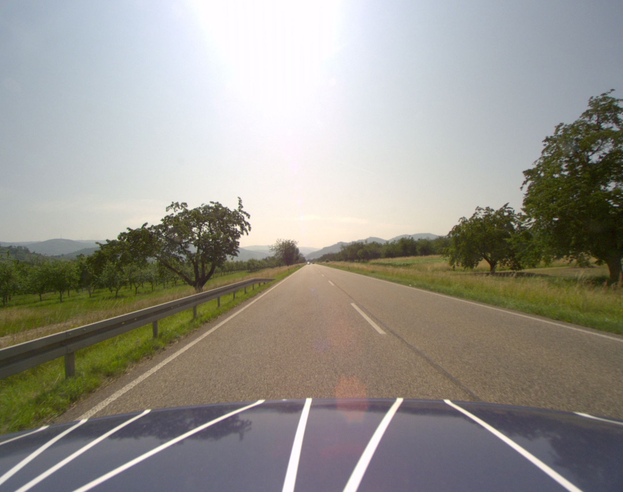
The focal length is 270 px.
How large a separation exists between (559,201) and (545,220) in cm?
580

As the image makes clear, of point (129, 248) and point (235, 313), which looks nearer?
point (235, 313)

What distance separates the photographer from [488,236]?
28873mm

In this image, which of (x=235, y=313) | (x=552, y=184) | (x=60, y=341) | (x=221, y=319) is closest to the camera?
(x=60, y=341)

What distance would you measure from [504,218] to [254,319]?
3057 cm

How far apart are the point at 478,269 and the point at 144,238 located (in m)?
39.3

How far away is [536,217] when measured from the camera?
17.1 metres

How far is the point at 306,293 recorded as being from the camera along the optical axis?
13728 mm

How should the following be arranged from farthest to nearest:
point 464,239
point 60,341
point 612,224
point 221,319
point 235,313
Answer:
point 464,239, point 612,224, point 235,313, point 221,319, point 60,341

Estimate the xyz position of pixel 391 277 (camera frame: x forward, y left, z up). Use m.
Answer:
(23.19, -6.83, -2.77)

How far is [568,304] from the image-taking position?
855 cm

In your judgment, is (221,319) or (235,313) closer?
(221,319)

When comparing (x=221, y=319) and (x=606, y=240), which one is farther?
(x=606, y=240)

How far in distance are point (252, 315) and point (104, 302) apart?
24.1 metres

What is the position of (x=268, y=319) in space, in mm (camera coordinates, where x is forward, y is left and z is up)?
(7963, 1324, -2232)

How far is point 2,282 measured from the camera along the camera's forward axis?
2631 centimetres

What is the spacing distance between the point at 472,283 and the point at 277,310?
10587 mm

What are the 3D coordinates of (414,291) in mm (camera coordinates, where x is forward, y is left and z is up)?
(13274, -5100, -2284)

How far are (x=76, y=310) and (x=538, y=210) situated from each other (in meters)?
36.3

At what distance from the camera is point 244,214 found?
21.0m

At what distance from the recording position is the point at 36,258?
6763cm

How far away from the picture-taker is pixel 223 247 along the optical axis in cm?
1696

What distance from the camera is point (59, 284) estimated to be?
1060 inches
